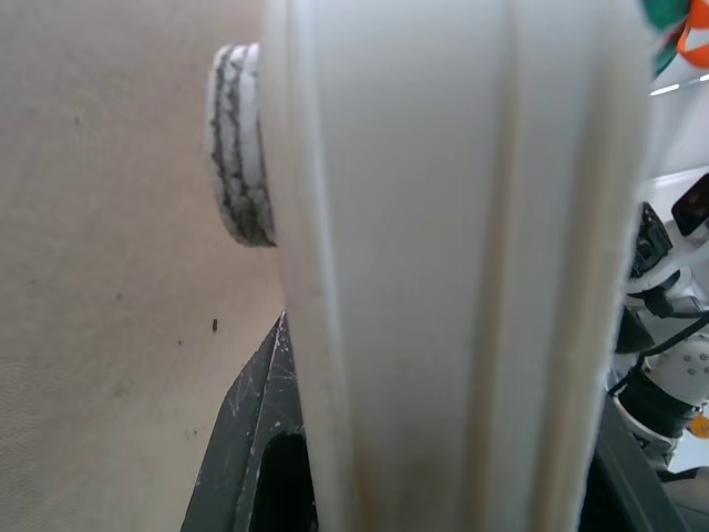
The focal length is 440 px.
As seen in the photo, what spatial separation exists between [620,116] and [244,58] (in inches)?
1.94

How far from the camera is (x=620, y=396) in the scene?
1.224 ft

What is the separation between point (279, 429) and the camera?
0.208 feet

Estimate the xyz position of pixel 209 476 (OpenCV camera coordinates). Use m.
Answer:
(-0.020, 0.029, 0.060)

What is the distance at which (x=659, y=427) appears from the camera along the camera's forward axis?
0.359 meters

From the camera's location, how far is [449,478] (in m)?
0.062

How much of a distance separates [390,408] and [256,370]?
0.079 ft

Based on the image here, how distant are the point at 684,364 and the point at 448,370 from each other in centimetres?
38.8

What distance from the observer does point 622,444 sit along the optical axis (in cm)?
6.6

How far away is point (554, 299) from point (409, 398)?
0.024m

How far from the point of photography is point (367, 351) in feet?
0.190

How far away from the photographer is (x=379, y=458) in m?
0.061

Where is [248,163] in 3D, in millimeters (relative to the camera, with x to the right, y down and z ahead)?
(-15, -14, 60)

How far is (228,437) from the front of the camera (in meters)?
0.064

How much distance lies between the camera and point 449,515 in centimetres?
6.3

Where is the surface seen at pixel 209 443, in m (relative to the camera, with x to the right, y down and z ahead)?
(-0.021, 0.026, 0.063)
